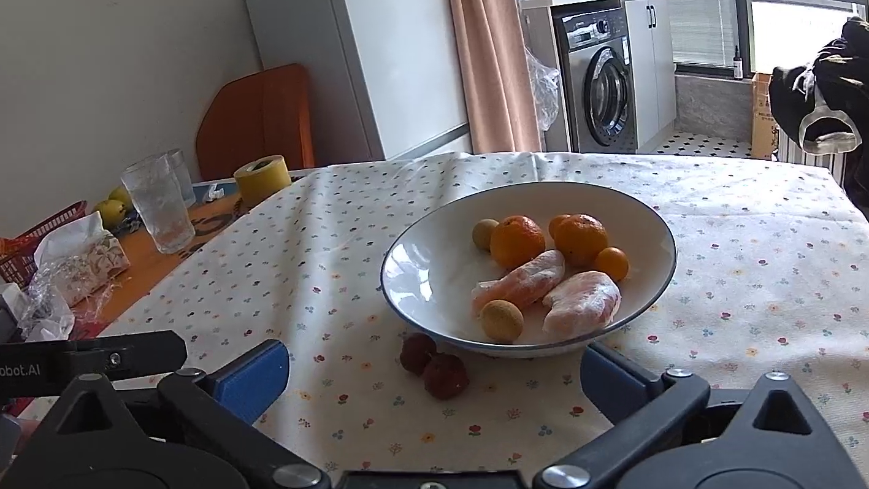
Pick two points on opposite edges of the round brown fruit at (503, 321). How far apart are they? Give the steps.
Real span ≈ 2.5 cm
Edges: (481, 321), (523, 321)
Span in the image = 523 − 481 = 42 px
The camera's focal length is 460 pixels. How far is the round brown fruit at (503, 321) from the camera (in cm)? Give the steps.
Depth = focal length × real span / span in the image = 460 × 2.5 / 42 = 27.4 cm
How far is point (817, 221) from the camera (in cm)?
30.4
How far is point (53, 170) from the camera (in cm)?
97.8
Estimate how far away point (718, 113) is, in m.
2.27
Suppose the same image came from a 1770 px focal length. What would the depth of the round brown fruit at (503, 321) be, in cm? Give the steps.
Depth = focal length × real span / span in the image = 1770 × 2.5 / 42 = 105.4 cm
